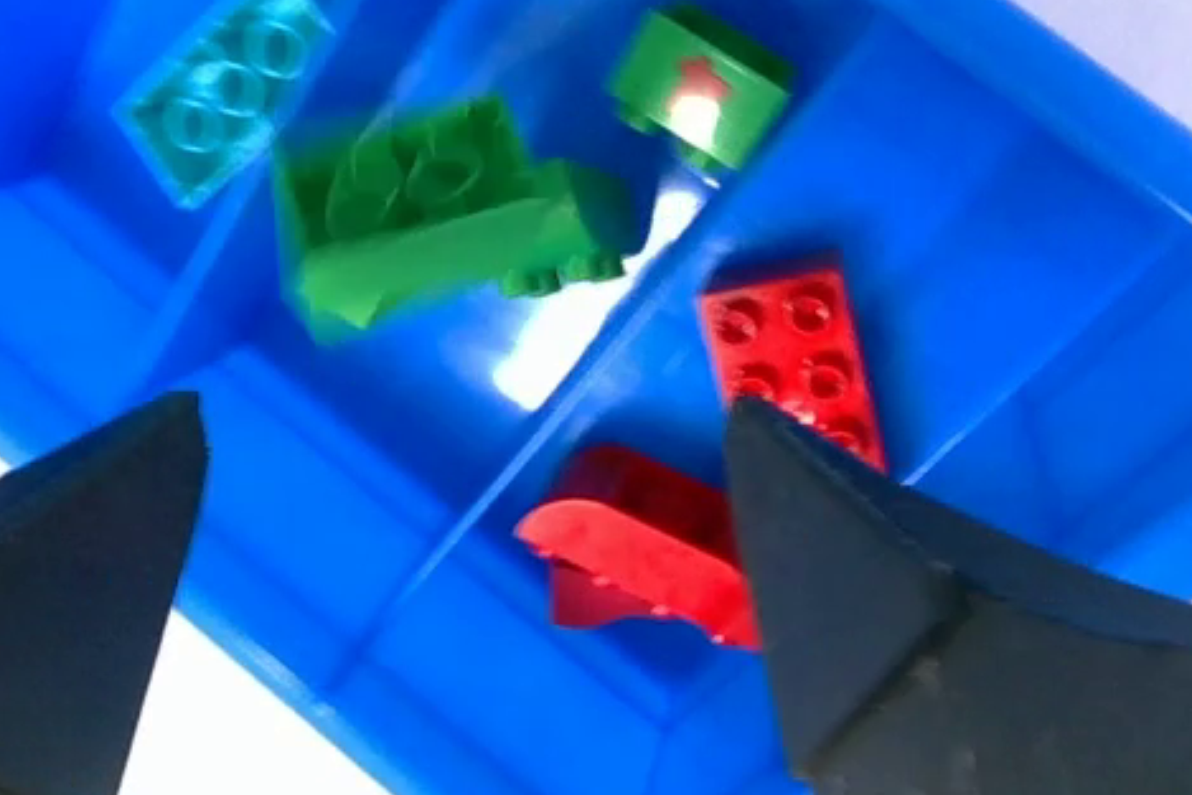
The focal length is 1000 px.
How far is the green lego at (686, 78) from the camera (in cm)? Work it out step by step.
Real size ≈ 3.3 cm
Opposite edges: (631, 43), (767, 131)
Size in the image = √((767 - 631)² + (131 - 43)²) = 162 px
Depth = focal length · real size / size in the image = 1000 · 3.3 / 162 = 20.4 cm
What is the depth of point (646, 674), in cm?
27.7
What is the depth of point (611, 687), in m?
0.270
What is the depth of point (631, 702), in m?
0.270
